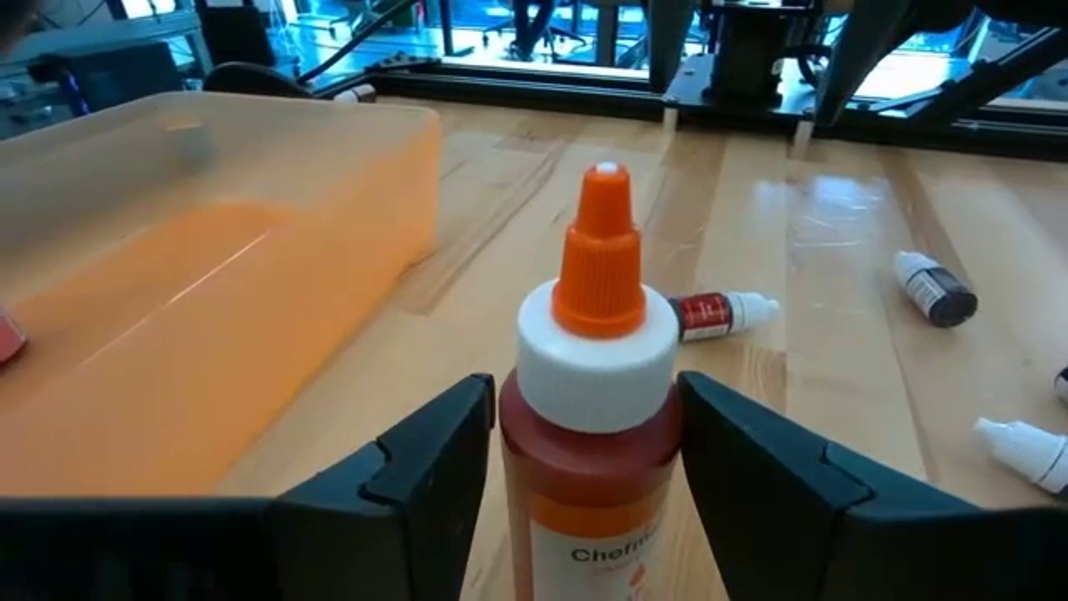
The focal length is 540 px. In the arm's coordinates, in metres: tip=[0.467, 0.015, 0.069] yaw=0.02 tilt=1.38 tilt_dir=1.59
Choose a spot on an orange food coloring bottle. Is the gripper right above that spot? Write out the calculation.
Orange food coloring bottle: at (588, 334)
Spot straight below the gripper: (570, 596)
Offset right in the picture ≈ -0.002 m
Offset up in the picture ≈ -0.015 m (measured parallel to the ground, though from here the point appears above the landing spot)
Picture right, in the arm's axes = (cos(yaw), sin(yaw)) = (cos(0.02), sin(0.02)) = (1.000, 0.020)
Picture up, in the arm's axes = (-sin(yaw), cos(yaw)) = (-0.020, 1.000)
Move = offset right · picture right + offset up · picture up = -0.002 · (1.000, 0.020) + (-0.015) · (-0.020, 1.000) = (-0.002, -0.015) m
Target = tip + move = (0.467, 0.015) + (-0.002, -0.015) = (0.465, 0.000) m
Distance to move = √((-0.002)² + (-0.015)²) = 0.015 m
Lined up (within 0.02 m)? 0.015 < 0.02, so yes
